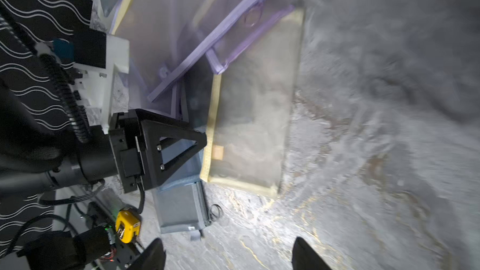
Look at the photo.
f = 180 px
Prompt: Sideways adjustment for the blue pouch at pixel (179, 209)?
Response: left 9.3 centimeters

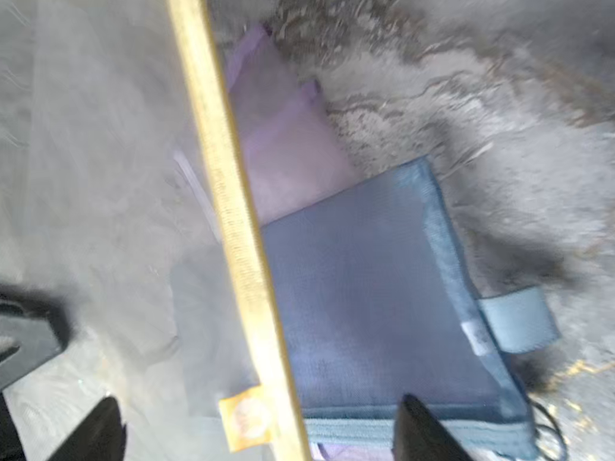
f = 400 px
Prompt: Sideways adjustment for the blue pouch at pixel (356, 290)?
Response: right 5.2 centimeters

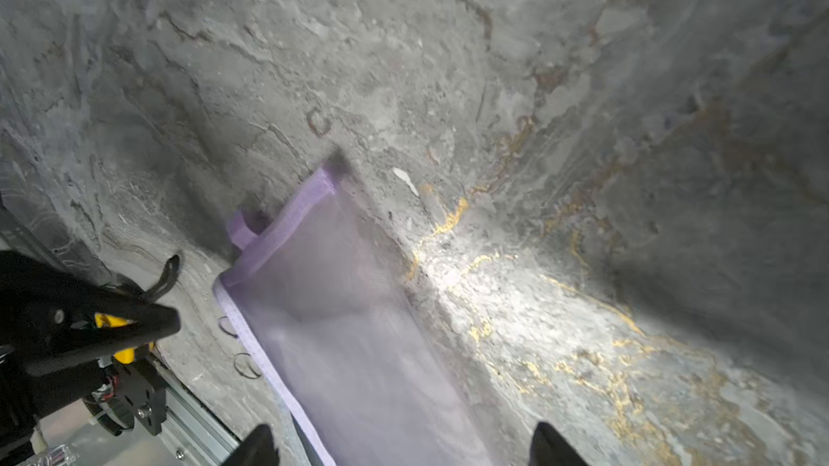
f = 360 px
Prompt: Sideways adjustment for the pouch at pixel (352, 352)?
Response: left 3.0 centimeters

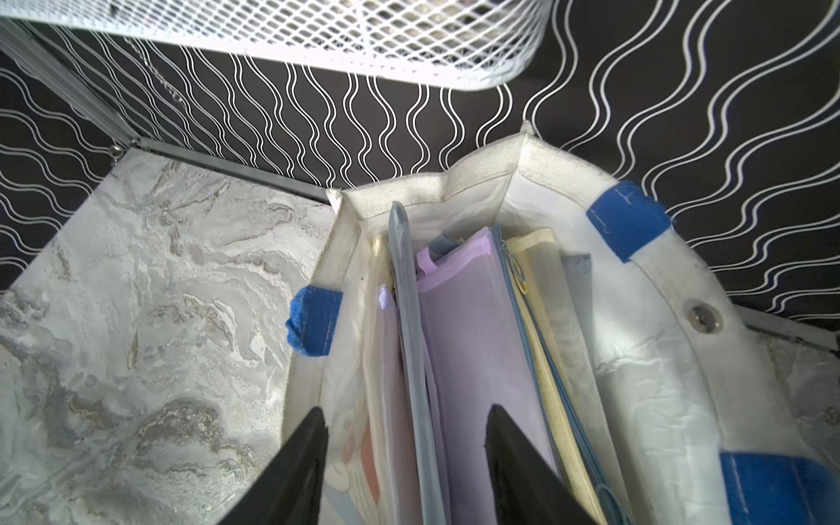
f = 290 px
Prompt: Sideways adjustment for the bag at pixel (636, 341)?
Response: right 14.5 centimeters

